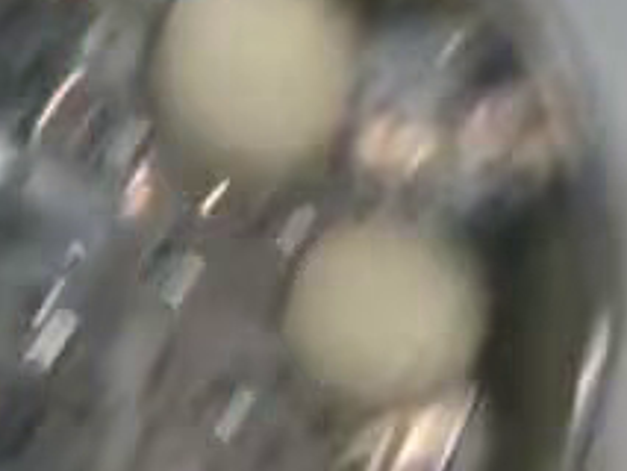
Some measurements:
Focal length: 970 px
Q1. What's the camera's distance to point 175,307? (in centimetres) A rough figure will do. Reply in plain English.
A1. From the lens, point 175,307 is about 34 cm away.

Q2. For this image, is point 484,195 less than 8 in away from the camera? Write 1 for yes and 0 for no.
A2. 0

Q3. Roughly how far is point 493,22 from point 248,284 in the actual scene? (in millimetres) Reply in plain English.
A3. A string stretched from point 493,22 to point 248,284 would measure 127 mm.

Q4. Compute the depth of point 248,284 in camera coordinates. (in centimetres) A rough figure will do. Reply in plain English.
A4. The range from the camera to point 248,284 is 35 cm.

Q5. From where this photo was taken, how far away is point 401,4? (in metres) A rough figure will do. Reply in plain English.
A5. From the lens, point 401,4 is about 0.37 m away.

